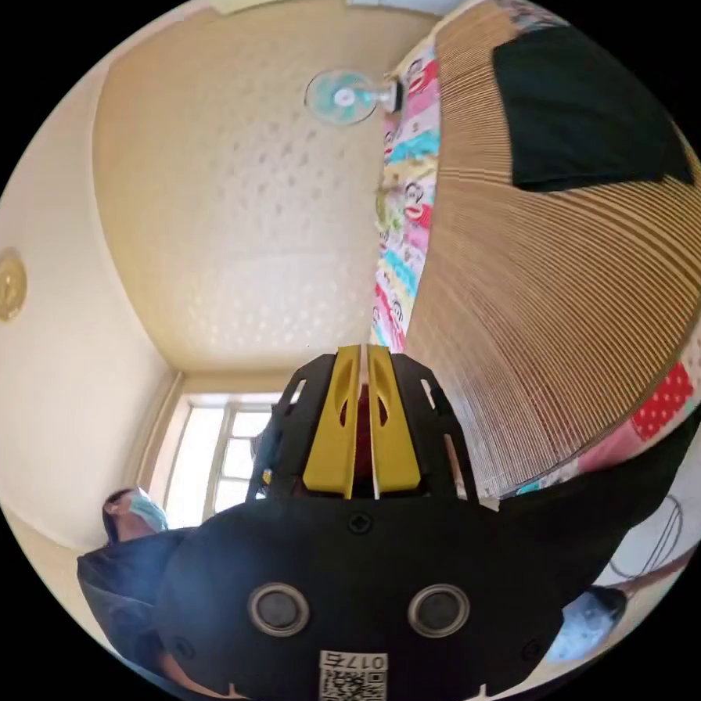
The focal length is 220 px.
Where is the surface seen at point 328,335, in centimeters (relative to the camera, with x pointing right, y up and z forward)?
(-21.3, 14.5, 207.0)

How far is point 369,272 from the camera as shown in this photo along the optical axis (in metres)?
1.62

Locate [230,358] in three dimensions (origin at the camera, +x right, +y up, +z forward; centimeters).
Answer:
(-132.6, -8.9, 220.2)

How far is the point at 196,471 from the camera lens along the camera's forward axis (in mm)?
1856

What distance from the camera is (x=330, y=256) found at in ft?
4.96

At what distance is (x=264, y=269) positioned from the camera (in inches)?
60.68

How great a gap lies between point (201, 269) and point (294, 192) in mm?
965

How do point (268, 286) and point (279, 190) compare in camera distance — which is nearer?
point (279, 190)

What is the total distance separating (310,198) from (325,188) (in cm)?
11.4

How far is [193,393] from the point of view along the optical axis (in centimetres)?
223.8

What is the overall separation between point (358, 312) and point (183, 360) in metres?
2.15

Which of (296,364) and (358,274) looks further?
(296,364)

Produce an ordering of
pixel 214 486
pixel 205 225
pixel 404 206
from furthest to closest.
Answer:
pixel 214 486
pixel 205 225
pixel 404 206

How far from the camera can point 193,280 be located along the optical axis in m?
1.52

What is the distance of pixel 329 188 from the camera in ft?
3.81

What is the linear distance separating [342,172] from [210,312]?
1.60 metres

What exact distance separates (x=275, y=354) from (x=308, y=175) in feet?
5.47

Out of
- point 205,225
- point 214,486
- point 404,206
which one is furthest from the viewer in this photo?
point 214,486

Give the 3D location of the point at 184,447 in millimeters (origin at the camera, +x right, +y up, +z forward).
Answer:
(-2002, -1159, 2018)

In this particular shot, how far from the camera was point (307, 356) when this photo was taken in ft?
7.37

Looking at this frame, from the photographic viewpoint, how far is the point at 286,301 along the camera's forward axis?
1.77 metres

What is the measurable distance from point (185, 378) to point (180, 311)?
112.6 centimetres

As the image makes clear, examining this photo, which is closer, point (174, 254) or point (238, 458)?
point (174, 254)
